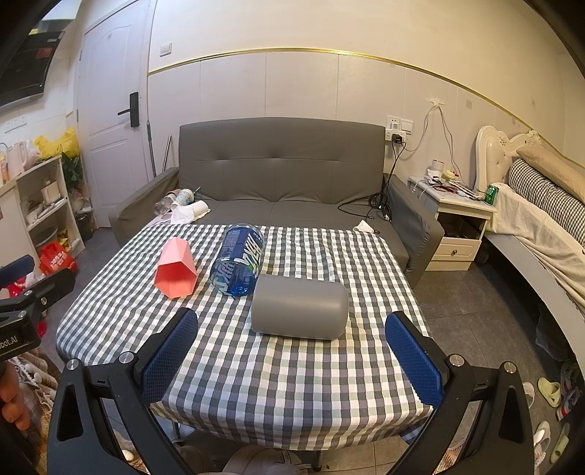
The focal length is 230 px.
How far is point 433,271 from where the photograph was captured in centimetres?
116.1

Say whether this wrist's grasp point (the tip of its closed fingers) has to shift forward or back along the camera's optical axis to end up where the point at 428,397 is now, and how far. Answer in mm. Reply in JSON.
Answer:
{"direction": "back", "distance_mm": 73}

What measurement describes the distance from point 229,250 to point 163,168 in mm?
1338

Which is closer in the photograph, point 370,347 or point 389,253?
point 370,347

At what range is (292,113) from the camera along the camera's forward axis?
42.85 inches

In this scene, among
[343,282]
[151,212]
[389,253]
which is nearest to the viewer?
[343,282]

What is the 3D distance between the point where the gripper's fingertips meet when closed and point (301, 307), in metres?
0.10

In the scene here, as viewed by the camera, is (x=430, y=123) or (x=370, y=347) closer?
(x=370, y=347)

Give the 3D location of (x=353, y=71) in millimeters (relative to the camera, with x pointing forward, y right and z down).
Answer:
(933, 334, -952)

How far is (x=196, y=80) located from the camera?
3.189 ft

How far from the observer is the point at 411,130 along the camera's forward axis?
107.0cm

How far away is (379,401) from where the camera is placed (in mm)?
181

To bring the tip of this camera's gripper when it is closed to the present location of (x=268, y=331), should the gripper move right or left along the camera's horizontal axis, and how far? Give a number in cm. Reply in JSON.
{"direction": "left", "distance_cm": 2.7}

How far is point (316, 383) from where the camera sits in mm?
206

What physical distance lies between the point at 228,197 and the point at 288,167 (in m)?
0.37

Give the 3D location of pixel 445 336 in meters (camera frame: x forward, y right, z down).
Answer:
(0.773, 0.678, 0.406)

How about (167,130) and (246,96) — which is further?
(167,130)

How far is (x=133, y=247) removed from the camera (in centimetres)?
41.1

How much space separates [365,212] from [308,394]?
1.00 m

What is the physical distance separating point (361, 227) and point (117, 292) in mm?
827

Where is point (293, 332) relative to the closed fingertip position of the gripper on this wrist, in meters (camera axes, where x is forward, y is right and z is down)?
(0.105, 0.000, 0.058)

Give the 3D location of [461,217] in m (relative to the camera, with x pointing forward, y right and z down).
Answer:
(1.157, 1.100, -0.181)

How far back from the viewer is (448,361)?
0.201 feet

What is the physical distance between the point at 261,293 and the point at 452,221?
1.43 metres

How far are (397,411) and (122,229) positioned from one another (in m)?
1.08

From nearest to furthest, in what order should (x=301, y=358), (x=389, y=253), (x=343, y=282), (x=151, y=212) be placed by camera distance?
1. (x=301, y=358)
2. (x=343, y=282)
3. (x=389, y=253)
4. (x=151, y=212)

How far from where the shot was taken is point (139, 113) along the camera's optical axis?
105.3 cm
